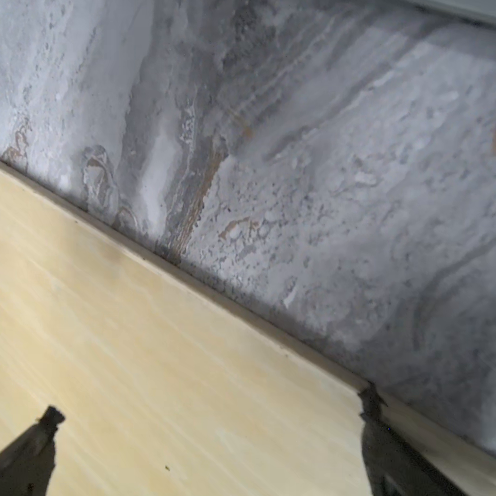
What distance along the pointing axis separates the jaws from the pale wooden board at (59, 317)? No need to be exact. Looks like 8 cm.
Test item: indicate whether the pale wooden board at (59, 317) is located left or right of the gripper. Going by the photo, left.
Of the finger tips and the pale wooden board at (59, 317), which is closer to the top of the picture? The pale wooden board at (59, 317) is closer to the top edge than the finger tips.
